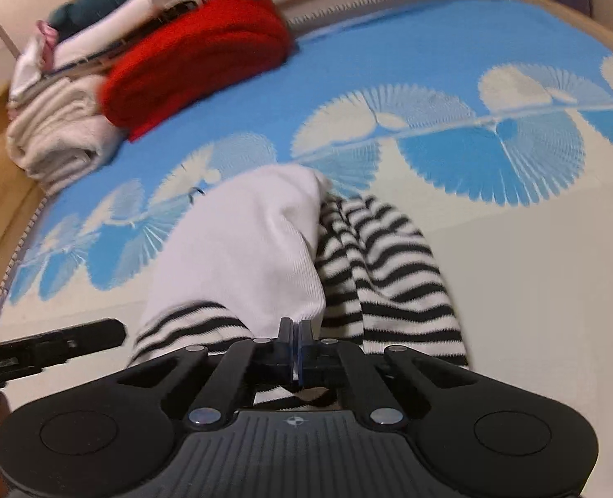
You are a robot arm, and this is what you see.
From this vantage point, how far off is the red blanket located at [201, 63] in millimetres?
approx. 674 millimetres
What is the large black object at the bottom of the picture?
It is part of the gripper that carries the camera.
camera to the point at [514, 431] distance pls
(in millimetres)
approx. 45 millimetres
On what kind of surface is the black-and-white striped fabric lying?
On a patterned bed sheet
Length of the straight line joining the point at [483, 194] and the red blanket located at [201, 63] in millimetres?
approx. 748 millimetres
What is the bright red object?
It is a piece of rolled or folded red fabric.
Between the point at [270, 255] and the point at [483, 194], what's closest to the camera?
the point at [270, 255]
